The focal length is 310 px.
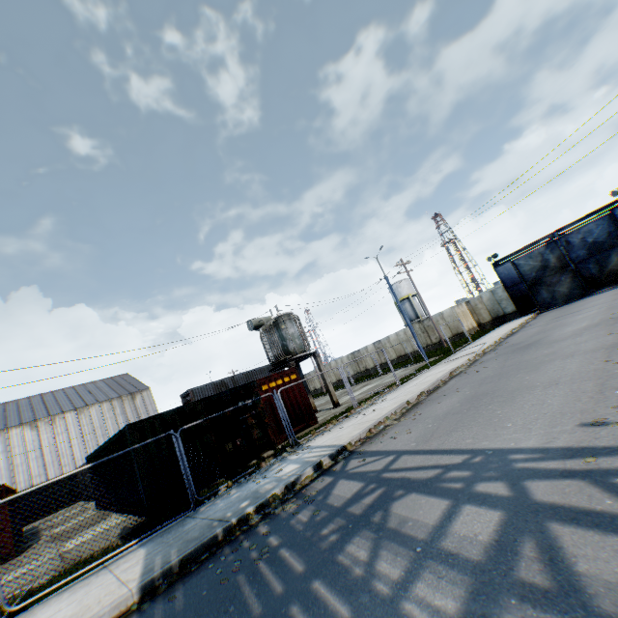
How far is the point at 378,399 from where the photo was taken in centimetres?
1446

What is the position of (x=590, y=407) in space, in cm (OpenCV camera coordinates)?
(474, 165, 521)

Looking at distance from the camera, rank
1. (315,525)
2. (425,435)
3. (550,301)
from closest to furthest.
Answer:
(315,525) < (425,435) < (550,301)

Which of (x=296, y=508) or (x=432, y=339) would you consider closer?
(x=296, y=508)

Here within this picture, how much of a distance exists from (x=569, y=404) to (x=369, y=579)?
4.91 metres

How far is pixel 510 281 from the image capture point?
3105 centimetres

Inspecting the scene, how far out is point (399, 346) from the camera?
37.1m

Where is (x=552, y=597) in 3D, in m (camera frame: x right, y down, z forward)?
(1.83, 2.16, 2.32)

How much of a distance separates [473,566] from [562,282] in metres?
33.7

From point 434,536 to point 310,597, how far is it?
1.54 meters

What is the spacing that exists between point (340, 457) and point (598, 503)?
20.1 feet

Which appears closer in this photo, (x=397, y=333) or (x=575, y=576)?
(x=575, y=576)

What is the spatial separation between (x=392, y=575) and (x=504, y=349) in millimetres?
15426

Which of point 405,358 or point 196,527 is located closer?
point 196,527

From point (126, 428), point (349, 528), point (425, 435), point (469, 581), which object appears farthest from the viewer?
point (126, 428)

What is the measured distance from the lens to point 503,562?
2814mm

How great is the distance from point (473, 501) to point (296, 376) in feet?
39.6

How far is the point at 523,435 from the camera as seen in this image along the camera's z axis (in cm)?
520

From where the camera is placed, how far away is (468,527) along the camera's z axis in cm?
347

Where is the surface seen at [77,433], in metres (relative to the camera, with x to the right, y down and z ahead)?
(-32.37, 17.37, 43.25)

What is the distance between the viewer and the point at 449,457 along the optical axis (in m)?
5.55

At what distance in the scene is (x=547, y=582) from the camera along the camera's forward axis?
2.45 m

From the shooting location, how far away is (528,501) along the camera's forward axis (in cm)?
349
